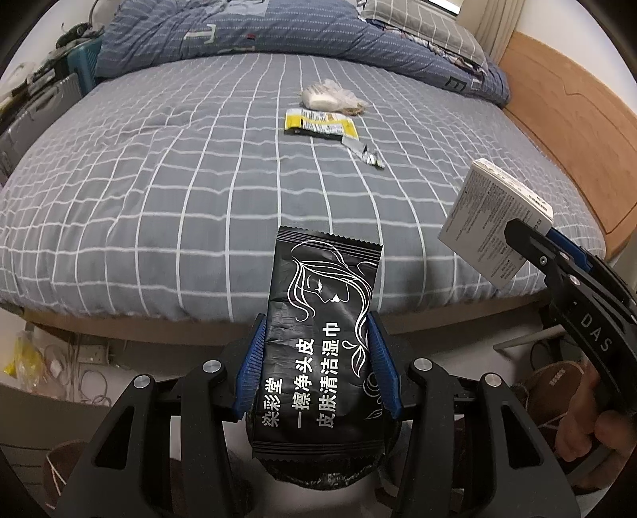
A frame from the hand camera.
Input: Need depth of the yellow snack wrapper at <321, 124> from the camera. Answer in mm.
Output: About 332 millimeters from the camera.
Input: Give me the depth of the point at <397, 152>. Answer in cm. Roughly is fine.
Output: The point at <397, 152> sits about 33 centimeters away.
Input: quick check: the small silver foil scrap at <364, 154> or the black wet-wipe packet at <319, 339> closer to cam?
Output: The black wet-wipe packet, by the look of it.
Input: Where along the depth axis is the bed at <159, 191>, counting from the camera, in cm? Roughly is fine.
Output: It's about 21 centimeters away.
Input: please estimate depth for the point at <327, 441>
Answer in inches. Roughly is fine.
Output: 3 inches or so.
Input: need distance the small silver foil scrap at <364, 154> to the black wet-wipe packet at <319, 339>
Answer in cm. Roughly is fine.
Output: Estimated: 28 centimeters.
